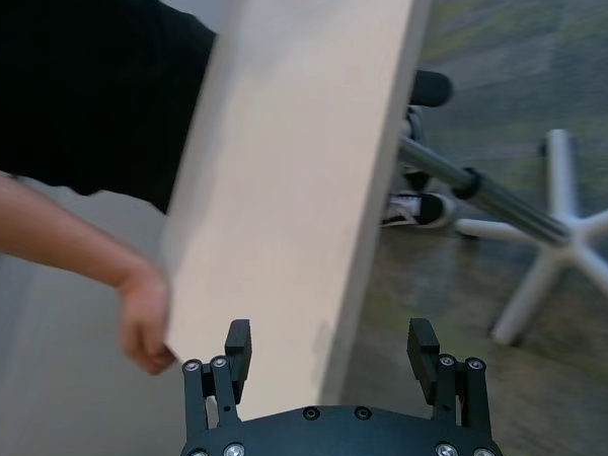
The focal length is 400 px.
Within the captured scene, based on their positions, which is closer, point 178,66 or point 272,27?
point 272,27

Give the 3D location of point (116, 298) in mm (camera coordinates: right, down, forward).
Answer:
(-627, 235, 1319)

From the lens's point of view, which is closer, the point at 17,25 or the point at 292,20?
the point at 292,20

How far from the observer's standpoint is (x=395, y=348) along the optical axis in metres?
1.133

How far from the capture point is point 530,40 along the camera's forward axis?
1046mm

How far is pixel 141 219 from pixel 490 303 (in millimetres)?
1095

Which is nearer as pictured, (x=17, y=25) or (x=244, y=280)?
(x=244, y=280)

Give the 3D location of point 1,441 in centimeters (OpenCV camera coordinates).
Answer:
(-89.3, 63.0, 116.3)

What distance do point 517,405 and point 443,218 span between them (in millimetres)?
481

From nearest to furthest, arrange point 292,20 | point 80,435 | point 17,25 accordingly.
point 292,20
point 17,25
point 80,435

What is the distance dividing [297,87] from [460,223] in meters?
0.772

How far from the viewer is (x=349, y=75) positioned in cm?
27.1

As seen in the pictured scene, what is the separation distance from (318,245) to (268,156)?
12.1cm

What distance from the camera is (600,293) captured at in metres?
0.781

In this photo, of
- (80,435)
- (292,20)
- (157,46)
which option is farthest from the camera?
(80,435)

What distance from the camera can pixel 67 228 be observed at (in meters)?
0.436

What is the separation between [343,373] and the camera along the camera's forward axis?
22.5 centimetres

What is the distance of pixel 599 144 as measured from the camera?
852mm

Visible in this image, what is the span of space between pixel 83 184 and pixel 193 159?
26.6 centimetres

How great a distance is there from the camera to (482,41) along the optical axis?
1170mm

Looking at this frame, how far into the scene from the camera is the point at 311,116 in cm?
29.8

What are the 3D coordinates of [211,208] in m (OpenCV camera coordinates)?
(-0.098, -0.021, 0.419)

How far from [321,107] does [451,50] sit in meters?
1.170
